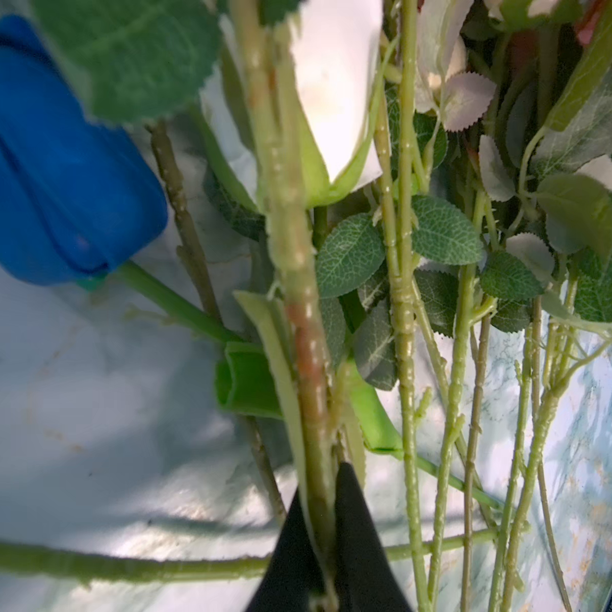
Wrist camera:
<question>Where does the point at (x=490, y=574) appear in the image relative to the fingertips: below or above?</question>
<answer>below</answer>
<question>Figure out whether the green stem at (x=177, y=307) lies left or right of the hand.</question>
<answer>left</answer>
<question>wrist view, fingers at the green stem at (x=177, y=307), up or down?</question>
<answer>up</answer>
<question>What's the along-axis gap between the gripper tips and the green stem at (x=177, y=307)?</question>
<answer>~2.3 cm</answer>
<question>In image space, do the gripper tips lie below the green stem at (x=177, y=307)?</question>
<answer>yes</answer>
